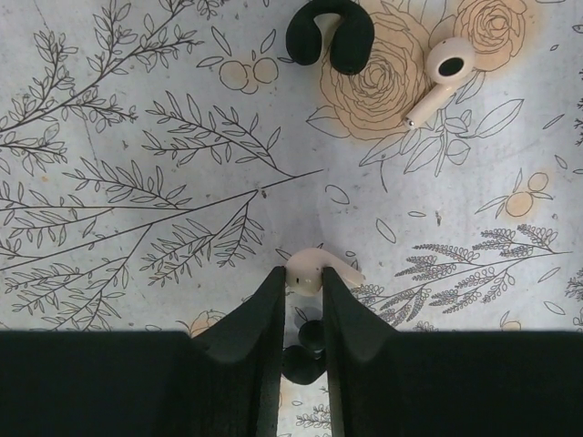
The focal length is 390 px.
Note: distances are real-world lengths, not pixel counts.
pixel (272, 204) ↔ pixel (35, 106) distance: 0.082 meters.
estimated 3D distance, pixel (233, 44) to pixel (414, 183): 0.080 meters.
Distance (pixel (17, 249), pixel (290, 178)): 0.100 meters.
camera range to pixel (35, 106): 0.128 meters.
range to pixel (272, 204): 0.144 meters.
